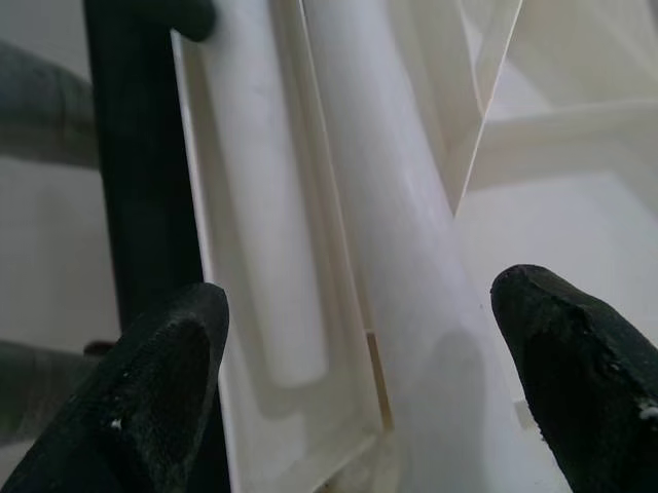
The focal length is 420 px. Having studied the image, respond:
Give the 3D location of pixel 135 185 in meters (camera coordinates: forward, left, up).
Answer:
(0.194, 0.091, 0.026)

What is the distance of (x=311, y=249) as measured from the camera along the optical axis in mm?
160

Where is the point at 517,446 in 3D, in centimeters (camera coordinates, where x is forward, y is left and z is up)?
(10.8, -4.9, -5.3)

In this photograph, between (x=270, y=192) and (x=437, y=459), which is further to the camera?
(x=270, y=192)

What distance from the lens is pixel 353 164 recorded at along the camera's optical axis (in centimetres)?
14.4

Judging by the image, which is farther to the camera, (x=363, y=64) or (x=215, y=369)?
(x=363, y=64)

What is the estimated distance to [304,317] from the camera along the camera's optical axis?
0.157 metres

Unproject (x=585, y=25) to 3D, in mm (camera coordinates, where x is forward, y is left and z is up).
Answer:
(243, -150, 127)

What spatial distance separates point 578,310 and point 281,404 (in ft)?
0.431

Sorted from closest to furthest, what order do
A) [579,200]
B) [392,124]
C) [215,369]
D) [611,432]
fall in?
[611,432]
[215,369]
[392,124]
[579,200]

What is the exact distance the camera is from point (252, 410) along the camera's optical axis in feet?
0.557

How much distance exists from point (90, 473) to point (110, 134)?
0.595ft

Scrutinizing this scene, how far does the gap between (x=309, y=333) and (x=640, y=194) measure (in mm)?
213

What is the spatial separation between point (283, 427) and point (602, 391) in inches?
5.45

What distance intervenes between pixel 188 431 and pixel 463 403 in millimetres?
73

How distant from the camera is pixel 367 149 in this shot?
142mm

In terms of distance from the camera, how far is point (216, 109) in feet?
0.539

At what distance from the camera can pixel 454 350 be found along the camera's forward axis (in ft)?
0.385

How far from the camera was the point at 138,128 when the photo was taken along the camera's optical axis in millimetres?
197

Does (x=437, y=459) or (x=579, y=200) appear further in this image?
(x=579, y=200)

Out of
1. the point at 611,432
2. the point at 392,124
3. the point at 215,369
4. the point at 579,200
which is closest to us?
the point at 611,432

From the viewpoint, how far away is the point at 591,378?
6.6 cm
